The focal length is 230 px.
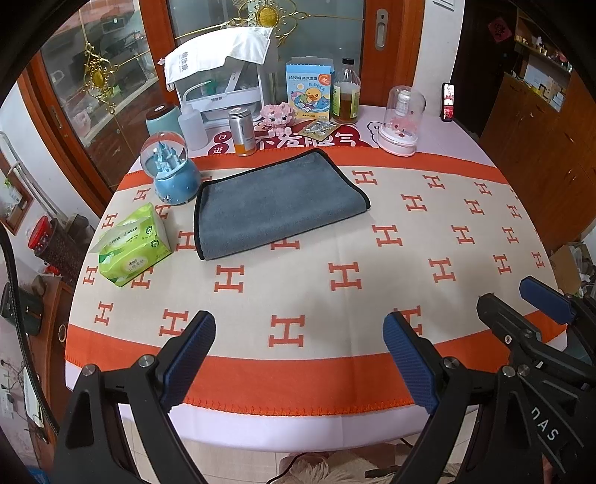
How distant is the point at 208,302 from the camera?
0.321 meters

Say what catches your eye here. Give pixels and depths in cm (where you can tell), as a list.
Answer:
- blue snow globe (171, 171): 37.2 cm
- can (242, 130): 44.5 cm
- duck box (308, 91): 51.6 cm
- glass dome (400, 119)
- green tissue pack (130, 245): 30.7 cm

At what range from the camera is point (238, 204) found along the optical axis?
1.322 feet

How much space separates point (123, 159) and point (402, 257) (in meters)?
1.582

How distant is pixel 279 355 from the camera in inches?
11.01

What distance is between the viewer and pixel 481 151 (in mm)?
541

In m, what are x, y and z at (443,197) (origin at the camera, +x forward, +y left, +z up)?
(0.419, -0.324, 0.121)

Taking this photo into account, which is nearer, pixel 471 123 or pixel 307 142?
pixel 307 142

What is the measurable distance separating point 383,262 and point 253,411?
291mm

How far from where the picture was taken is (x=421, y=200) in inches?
16.30

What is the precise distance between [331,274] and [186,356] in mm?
281

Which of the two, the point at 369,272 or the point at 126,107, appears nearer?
the point at 369,272

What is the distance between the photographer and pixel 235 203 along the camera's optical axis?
1.331ft

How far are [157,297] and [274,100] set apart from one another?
0.724 m

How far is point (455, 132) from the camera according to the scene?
0.596 m

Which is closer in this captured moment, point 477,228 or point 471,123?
point 477,228

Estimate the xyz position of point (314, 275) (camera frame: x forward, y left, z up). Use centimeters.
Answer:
(33.8, -2.6, -3.5)

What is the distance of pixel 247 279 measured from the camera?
339mm
